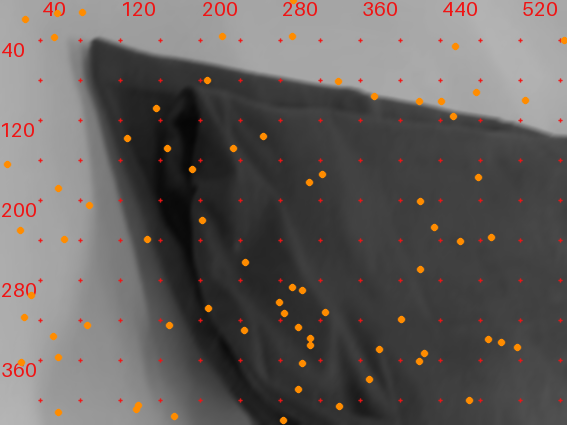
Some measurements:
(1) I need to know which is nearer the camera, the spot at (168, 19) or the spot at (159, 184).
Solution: Measured from the camera, the closer of the spot at (168, 19) and the spot at (159, 184) is the spot at (159, 184).
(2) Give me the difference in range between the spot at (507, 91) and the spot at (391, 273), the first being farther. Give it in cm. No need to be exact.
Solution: The depth of the spot at (507, 91) exceeds that of the spot at (391, 273) by 21 cm.
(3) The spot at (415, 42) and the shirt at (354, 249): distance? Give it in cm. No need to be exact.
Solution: Going straight from the spot at (415, 42) to the shirt at (354, 249) covers 23 cm.
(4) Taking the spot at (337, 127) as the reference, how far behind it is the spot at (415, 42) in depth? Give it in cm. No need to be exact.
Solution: The depth gap between the spot at (337, 127) and the farther spot at (415, 42) is 11 cm.
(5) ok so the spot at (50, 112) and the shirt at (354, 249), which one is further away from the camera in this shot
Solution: For the spot at (50, 112) versus the shirt at (354, 249), the deeper object is the shirt at (354, 249).
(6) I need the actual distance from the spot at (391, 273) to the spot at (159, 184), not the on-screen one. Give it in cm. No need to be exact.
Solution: The straight-line distance between the spot at (391, 273) and the spot at (159, 184) is 14 cm.
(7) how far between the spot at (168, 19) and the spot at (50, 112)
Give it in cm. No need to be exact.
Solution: The direct distance between the spot at (168, 19) and the spot at (50, 112) works out to 9 cm.
